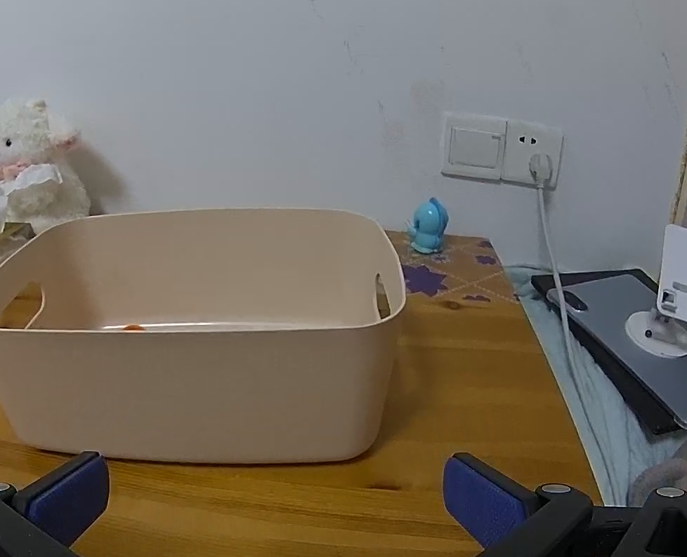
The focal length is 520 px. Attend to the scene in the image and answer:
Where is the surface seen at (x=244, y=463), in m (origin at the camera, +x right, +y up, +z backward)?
(-0.064, -0.121, -0.326)

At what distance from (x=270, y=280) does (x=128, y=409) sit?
209 mm

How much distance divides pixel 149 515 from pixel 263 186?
52.3 centimetres

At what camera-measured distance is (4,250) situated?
0.553m

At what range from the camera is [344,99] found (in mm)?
673

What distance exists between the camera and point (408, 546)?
11.14 inches

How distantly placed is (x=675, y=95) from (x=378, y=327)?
0.669 meters

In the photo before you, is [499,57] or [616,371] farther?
[499,57]

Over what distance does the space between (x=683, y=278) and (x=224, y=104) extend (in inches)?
24.41

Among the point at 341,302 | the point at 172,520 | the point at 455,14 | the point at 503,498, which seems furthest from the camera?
the point at 455,14

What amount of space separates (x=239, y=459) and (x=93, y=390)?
0.345 ft

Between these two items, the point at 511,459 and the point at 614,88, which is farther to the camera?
the point at 614,88

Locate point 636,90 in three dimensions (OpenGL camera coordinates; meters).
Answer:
(0.426, 0.280, -0.639)

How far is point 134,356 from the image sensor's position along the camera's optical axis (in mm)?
270

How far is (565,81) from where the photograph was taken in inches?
25.38

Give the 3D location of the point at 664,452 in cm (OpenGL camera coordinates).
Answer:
(36.7, -18.1, -48.6)

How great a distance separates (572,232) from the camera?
744mm

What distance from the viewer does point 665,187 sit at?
0.699m

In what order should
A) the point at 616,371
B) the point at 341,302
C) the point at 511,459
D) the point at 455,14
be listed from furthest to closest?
the point at 455,14 > the point at 616,371 > the point at 341,302 > the point at 511,459

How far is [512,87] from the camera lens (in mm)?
655

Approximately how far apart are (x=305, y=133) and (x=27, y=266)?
42.2 cm

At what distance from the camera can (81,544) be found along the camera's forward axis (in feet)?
0.859
